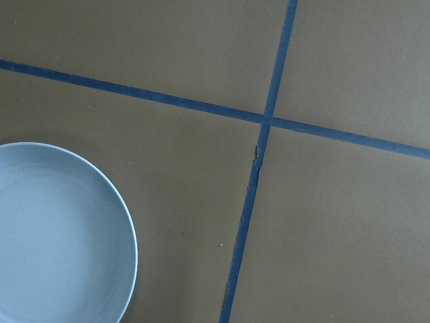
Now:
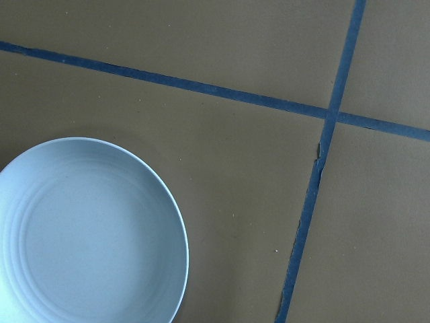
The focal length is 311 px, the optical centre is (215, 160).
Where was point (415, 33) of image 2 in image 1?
[335, 49]
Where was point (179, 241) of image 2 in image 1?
[128, 239]
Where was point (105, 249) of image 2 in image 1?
[55, 252]
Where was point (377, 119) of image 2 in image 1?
[306, 123]
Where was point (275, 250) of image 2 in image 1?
[220, 244]
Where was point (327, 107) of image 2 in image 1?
[263, 113]
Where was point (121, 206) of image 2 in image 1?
[72, 209]
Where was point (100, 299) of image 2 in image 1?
[51, 302]
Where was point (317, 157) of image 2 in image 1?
[255, 158]
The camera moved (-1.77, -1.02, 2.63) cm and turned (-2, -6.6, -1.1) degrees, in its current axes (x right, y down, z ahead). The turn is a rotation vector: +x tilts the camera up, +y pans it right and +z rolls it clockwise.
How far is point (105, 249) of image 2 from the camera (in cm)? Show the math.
In image 1: (55, 252)
Lens distortion: small
Corrected for the turn = (55, 252) rotated by (2, 6.6, 1.1) degrees = (98, 233)
Shift in y = 233 − 249 = -16 px
Pixels from centre = 233 − 160 = 73 px
Depth = (focal length × move down − pixels from centre × move ahead) / shift = (311 × (-1.02) − 73 × 2.63) / (-16) = (-317.22 − 191.99) / (-16) = -509.21 / (-16) = 31.8 cm
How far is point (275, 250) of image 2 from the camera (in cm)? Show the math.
In image 1: (220, 244)
Lens distortion: small
Corrected for the turn = (220, 244) rotated by (2, 6.6, 1.1) degrees = (254, 234)
Shift in x = 254 − 275 = -21 px
Pixels from centre = 254 − 215 = 39 px
Depth = (focal length × move right − pixels from centre × move ahead) / shift = (311 × (-1.77) − 39 × 2.63) / (-21) = (-550.47 − 102.57) / (-21) = -653.04 / (-21) = 31.1 cm
